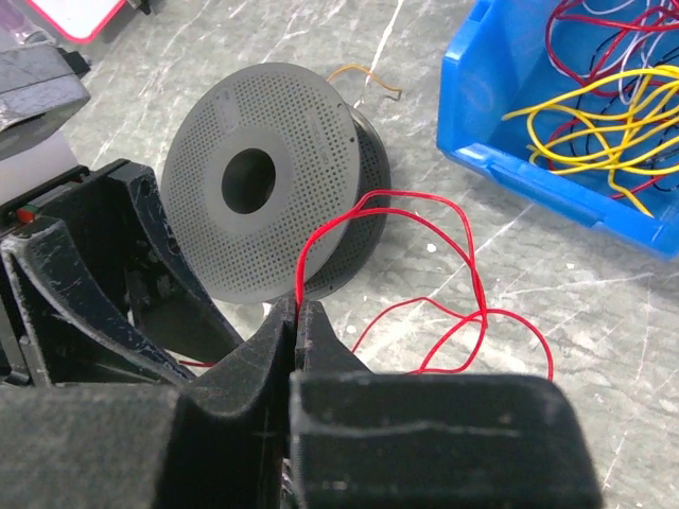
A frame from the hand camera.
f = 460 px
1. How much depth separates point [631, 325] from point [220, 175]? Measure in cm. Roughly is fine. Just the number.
8
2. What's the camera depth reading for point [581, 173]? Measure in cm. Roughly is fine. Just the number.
32
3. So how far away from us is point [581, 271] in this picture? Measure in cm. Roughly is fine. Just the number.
32
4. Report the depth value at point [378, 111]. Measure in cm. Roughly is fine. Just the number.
40
